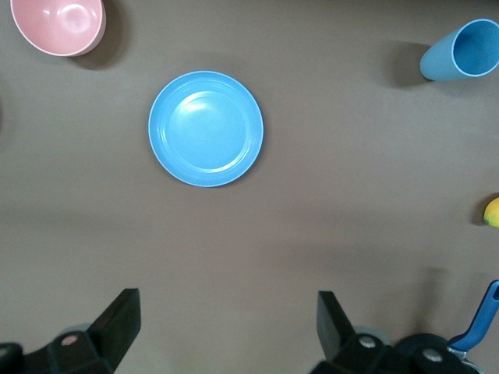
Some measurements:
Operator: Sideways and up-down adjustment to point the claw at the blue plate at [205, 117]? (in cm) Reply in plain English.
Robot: You point straight at the blue plate after moving 6.7 centimeters left and 14.2 centimeters up.
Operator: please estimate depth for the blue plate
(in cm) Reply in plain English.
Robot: Looking through the camera, the blue plate is about 53.6 centimeters away.
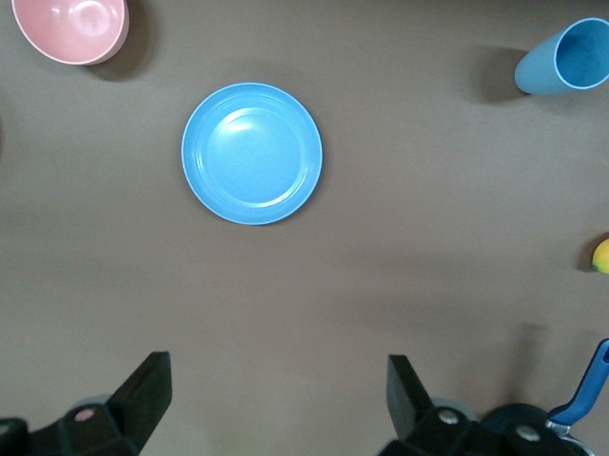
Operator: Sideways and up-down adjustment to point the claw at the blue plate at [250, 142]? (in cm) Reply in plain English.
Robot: You point straight at the blue plate after moving 6.7 centimeters left and 14.3 centimeters up.
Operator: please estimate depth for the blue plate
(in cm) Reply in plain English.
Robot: Looking through the camera, the blue plate is about 53.4 centimeters away.
